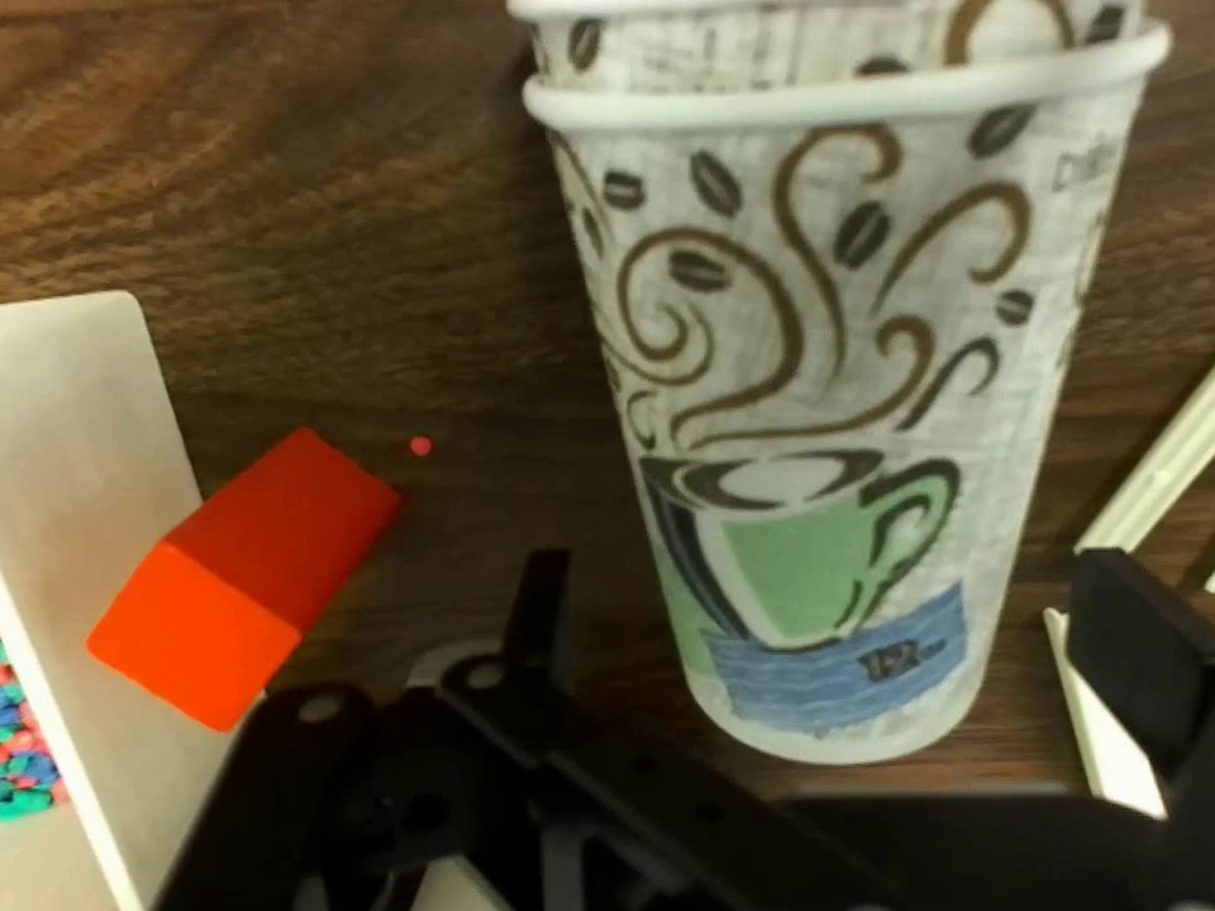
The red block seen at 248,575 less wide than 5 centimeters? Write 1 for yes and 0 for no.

1

